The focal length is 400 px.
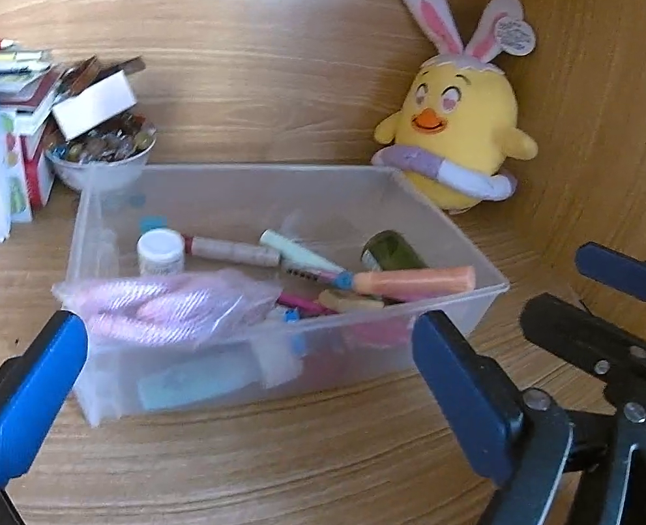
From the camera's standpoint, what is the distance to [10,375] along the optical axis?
69mm

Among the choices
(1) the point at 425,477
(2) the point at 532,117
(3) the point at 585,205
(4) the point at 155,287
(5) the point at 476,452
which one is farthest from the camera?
(2) the point at 532,117

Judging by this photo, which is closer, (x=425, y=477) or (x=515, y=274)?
(x=425, y=477)

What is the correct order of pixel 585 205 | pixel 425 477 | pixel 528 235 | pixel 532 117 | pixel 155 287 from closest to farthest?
pixel 155 287 → pixel 425 477 → pixel 585 205 → pixel 532 117 → pixel 528 235

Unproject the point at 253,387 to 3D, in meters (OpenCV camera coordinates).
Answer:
(-0.036, 0.069, 0.210)

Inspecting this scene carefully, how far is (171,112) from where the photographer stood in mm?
383

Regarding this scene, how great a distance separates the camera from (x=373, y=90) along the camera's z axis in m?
0.467

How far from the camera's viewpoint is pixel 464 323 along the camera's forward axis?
25.6 cm

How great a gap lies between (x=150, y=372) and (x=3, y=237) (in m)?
0.216

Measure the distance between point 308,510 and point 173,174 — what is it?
9.26 inches

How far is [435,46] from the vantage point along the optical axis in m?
0.455

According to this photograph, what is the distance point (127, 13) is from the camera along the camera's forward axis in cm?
29.8

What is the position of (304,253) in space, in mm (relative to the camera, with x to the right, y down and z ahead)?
(-14, -7, 317)

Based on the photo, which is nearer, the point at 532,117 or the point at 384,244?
the point at 384,244

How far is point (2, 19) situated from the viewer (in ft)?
0.785

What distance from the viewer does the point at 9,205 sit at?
0.846 ft

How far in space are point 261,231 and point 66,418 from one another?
0.210 metres

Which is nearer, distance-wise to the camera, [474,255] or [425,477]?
[425,477]

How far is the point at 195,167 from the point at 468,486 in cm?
28.3

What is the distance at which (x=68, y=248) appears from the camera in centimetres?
27.8

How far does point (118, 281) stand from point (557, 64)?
18.56 inches

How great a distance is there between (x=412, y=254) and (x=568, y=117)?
26.0 centimetres

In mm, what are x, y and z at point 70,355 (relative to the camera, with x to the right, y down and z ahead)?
(-67, 28, 93)
